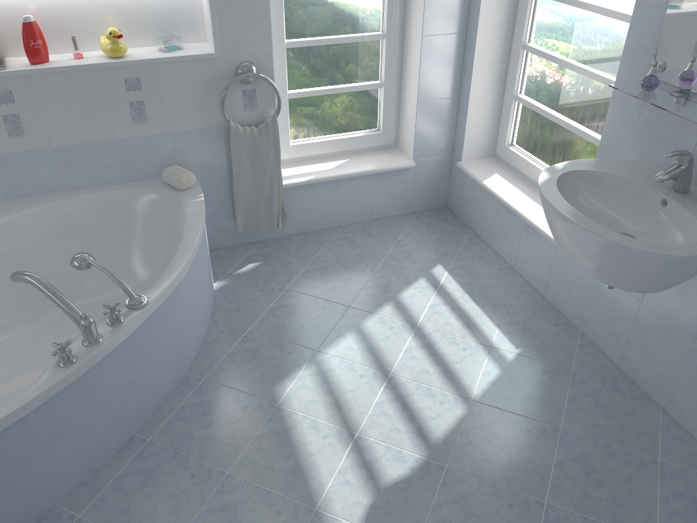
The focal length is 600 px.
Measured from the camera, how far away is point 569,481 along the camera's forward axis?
202cm

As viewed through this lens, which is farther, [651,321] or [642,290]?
[651,321]

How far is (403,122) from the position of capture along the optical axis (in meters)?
3.38

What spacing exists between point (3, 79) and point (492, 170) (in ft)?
7.67

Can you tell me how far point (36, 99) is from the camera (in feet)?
8.28

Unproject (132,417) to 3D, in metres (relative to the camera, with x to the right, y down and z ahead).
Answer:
(-0.77, 0.55, 2.14)

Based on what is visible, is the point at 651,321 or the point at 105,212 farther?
the point at 105,212

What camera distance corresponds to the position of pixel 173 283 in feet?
7.25

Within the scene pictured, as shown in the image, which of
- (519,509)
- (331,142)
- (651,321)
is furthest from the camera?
(331,142)

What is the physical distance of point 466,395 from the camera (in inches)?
92.3

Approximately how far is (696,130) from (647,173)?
0.65ft

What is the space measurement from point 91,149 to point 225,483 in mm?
1608

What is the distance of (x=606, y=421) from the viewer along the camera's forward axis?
2.24m

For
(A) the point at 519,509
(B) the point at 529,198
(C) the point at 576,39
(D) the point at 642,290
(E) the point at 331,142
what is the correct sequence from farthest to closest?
(E) the point at 331,142 → (B) the point at 529,198 → (C) the point at 576,39 → (A) the point at 519,509 → (D) the point at 642,290

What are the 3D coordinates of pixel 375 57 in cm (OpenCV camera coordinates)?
(14, -107, 318)

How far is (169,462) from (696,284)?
190 cm

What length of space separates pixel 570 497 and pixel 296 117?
2.20 m

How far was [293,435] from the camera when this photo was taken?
2.17 metres

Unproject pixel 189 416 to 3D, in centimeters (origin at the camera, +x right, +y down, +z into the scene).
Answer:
(-59, 58, 225)

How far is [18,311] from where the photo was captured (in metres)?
2.61

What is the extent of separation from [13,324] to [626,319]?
2551 mm

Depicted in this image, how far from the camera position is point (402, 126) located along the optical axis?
3.40 metres
